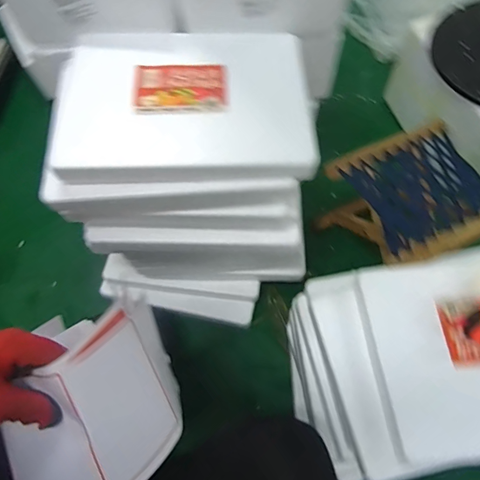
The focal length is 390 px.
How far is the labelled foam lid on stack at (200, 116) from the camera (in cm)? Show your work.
Edges: (51, 116), (312, 113)
True span ≈ 37.8 cm
Span in the image = √((312 - 51)² + (116 - 113)²) = 261 px
Distance = focal length × true span / span in the image = 390 × 37.8 / 261 = 56.5 cm
